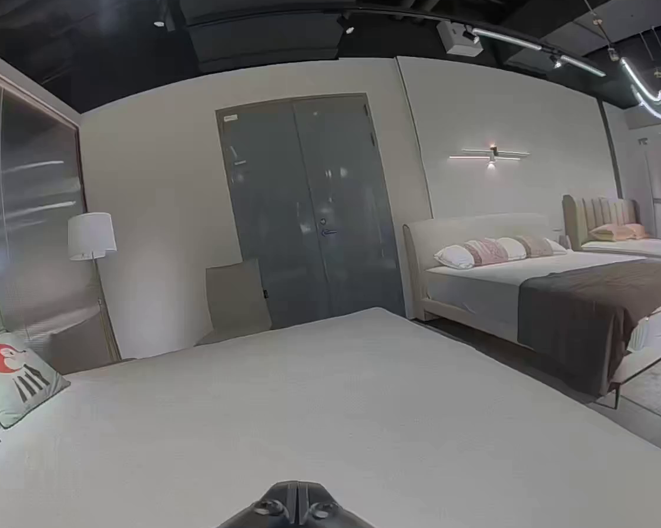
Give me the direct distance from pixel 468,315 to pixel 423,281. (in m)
0.78 m
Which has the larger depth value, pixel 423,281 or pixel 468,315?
Pixel 423,281
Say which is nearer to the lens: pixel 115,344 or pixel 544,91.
Pixel 115,344
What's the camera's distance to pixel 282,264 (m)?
3.05 m
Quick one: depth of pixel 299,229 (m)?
3.09 m
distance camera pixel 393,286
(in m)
3.28 m
